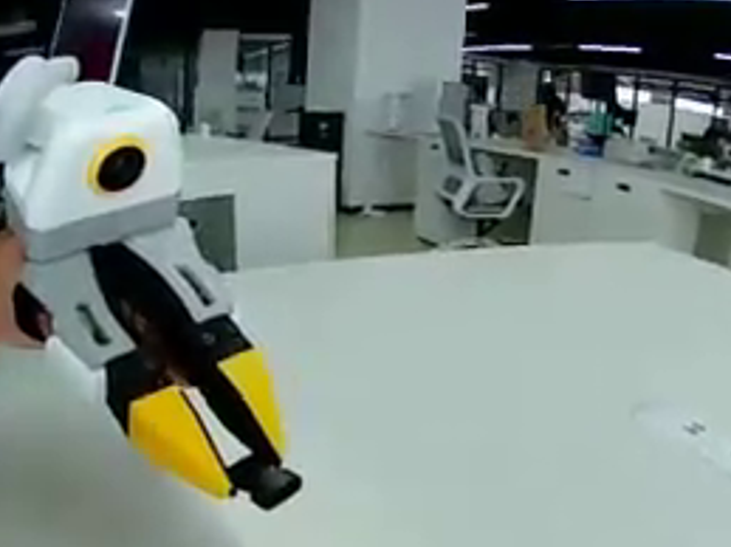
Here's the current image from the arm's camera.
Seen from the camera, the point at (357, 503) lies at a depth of 28 centimeters.
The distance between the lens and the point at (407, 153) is 483 centimeters.
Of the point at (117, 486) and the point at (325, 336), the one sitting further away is the point at (325, 336).
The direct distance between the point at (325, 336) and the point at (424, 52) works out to 469 centimeters.
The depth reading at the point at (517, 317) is 56 centimeters.
